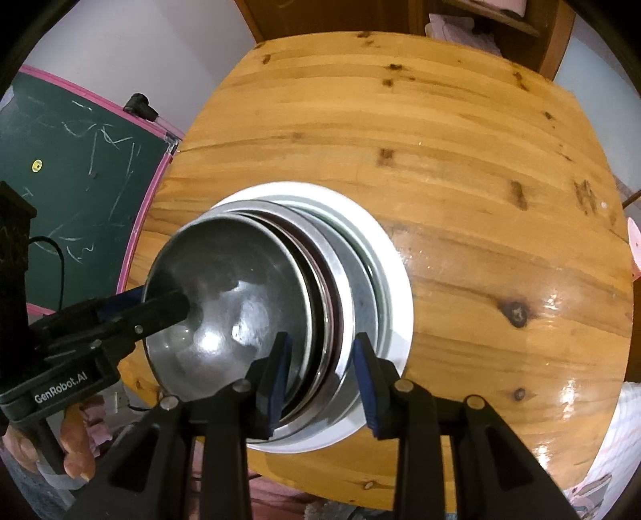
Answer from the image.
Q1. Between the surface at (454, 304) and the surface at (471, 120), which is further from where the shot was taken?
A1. The surface at (471, 120).

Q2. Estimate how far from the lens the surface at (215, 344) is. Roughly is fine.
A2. 139 millimetres.

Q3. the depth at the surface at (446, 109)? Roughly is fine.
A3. 202 millimetres.

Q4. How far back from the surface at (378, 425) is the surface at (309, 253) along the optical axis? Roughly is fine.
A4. 47 millimetres.

